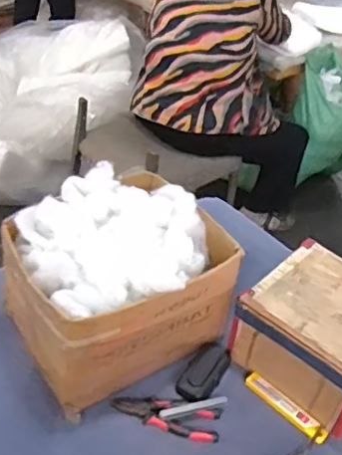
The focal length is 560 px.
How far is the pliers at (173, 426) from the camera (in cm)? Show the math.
Opposite edges: (111, 400), (214, 420)
Physical span across the line of sight ~ 15.3 cm
Apparent span = sqrt((214 - 111)**2 + (420 - 400)**2) = 105 px
Depth = focal length * physical span / apparent span = 560 * 15.3 / 105 = 81.6 cm
